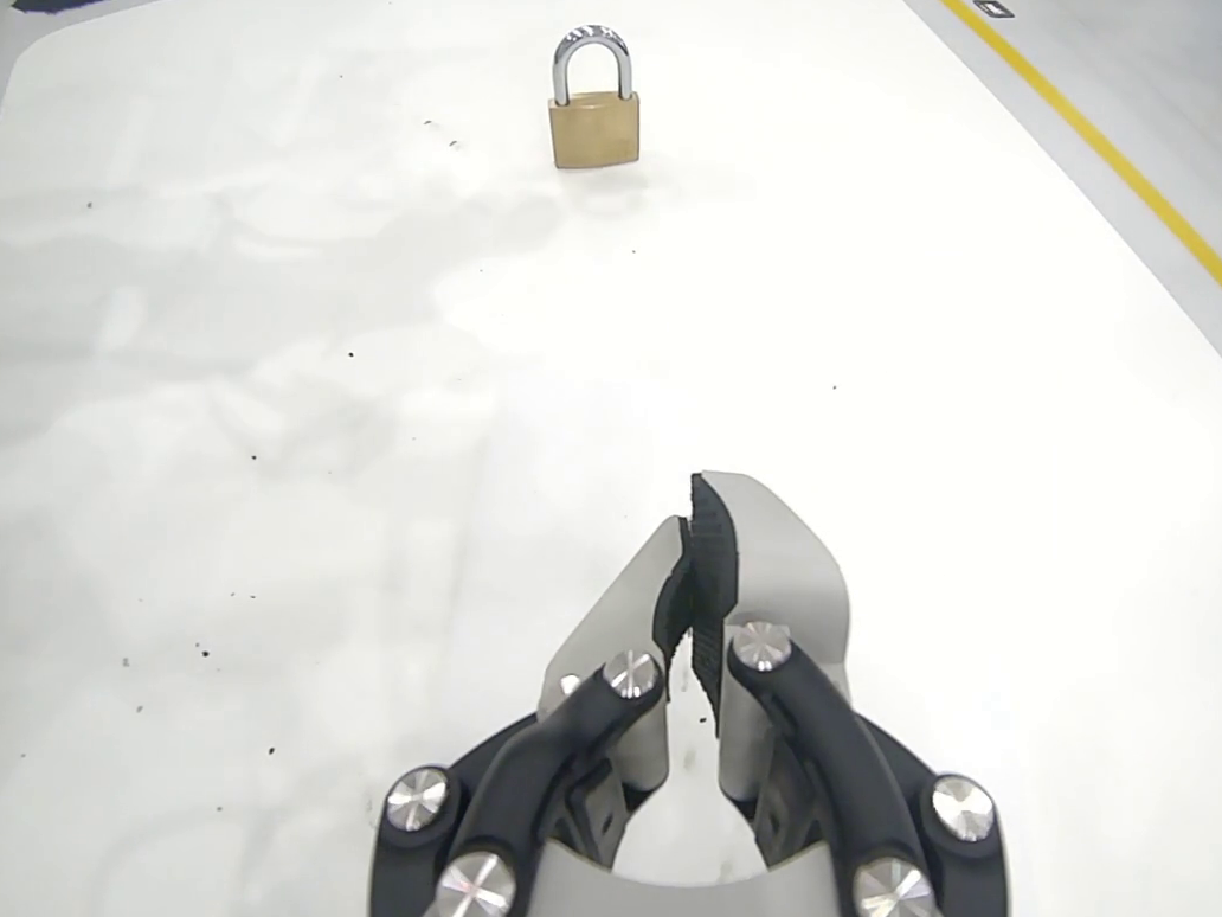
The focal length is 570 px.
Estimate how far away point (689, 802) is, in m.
0.176
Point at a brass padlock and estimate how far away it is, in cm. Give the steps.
Position in the image: (593, 129)
Edge pixels: (553, 96), (637, 96)
Apparent span = 637 - 553 = 84 px
True span: about 4.1 cm
Distance = focal length * true span / apparent span = 570 * 4.1 / 84 = 27.8 cm
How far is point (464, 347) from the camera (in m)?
0.244
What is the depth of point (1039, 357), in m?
0.274
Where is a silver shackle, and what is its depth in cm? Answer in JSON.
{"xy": [589, 33], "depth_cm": 24.4}
